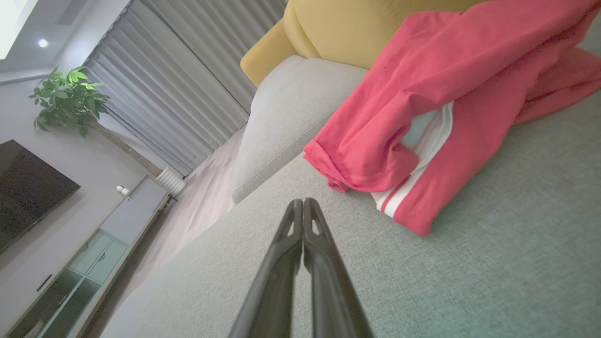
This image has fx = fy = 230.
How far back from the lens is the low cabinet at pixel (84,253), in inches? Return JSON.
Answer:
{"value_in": 73.0}
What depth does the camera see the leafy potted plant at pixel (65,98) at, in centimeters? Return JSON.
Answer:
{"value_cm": 253.5}
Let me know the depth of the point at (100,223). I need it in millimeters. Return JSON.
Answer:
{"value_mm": 2108}
